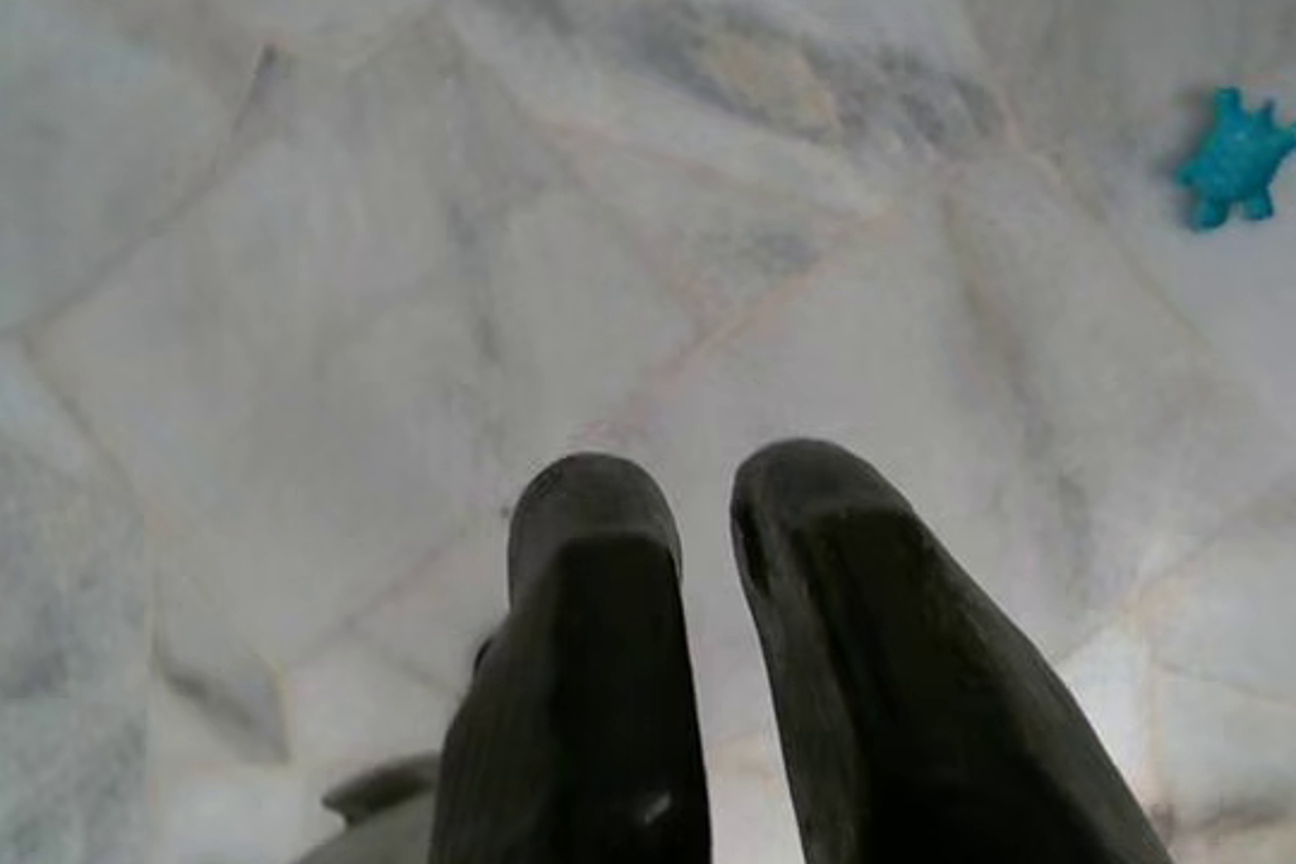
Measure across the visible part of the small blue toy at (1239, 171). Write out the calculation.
Actual span ≈ 8.8 cm
Edges: (1211, 229), (1272, 104)
Span in pixels = √((1272 - 1211)² + (229 - 104)²) = 139 px
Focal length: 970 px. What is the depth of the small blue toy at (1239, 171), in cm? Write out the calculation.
Distance from the camera = focal length × actual span / span in pixels = 970 × 8.8 / 139 = 61.4 cm
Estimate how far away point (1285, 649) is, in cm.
62.0
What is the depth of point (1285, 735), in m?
0.619
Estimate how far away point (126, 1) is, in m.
0.690
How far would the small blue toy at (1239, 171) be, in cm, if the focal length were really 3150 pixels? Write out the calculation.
Distance from the camera = focal length × actual span / span in pixels = 3150 × 8.8 / 139 = 199.4 cm
